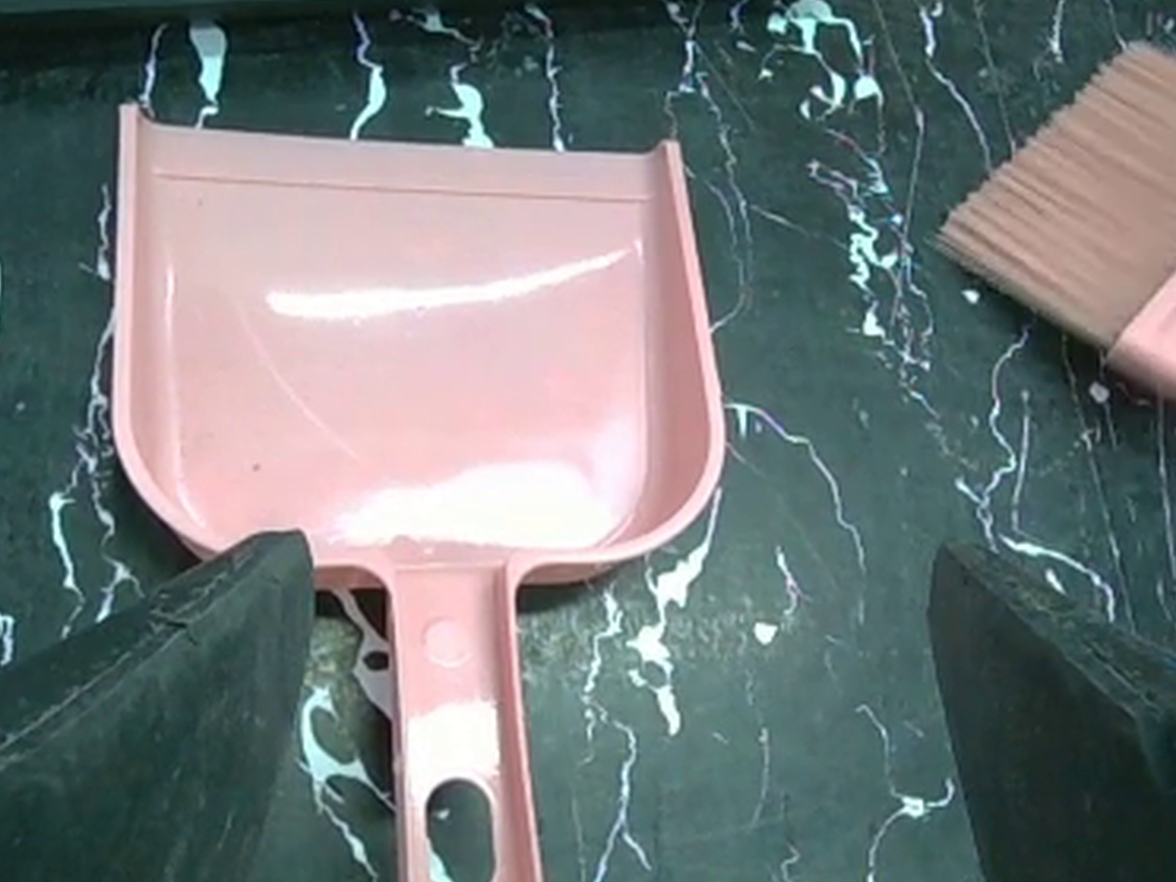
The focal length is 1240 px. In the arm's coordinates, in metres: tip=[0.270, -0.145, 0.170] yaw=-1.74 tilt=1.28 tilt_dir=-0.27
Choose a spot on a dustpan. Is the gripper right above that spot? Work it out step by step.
Dustpan: pixel (428, 358)
Spot straight below the gripper: (446, 713)
Gap right in the picture ≈ -0.005 m
Gap up in the picture ≈ 0.091 m
Picture right, in the arm's axes = (cos(yaw), sin(yaw)) = (cos(-1.74), sin(-1.74)) = (-0.168, -0.986)
Picture up, in the arm's axes = (-sin(yaw), cos(yaw)) = (0.986, -0.168)
Move = gap right × picture right + gap up × picture up = -0.005 × (-0.168, -0.986) + 0.091 × (0.986, -0.168) = (0.091, -0.010) m
Target = tip + move = (0.270, -0.145) + (0.091, -0.010) = (0.361, -0.155) m
Distance to move = √(0.091² + (-0.010)²) = 0.092 m
Lined up (within 0.02 m)? 0.092 ≥ 0.02, so no
